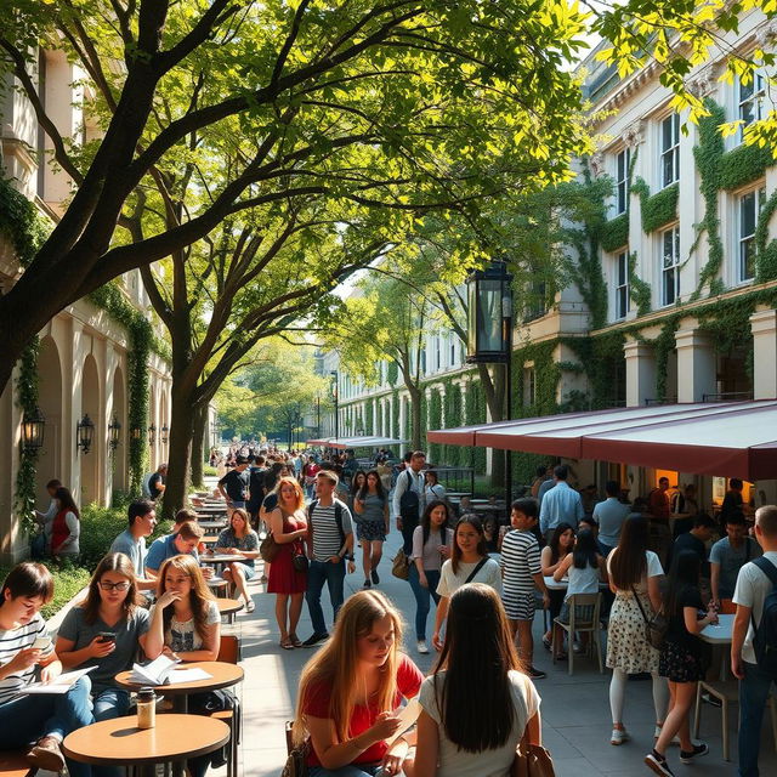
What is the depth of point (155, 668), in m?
5.371
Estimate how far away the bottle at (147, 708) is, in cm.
475.4
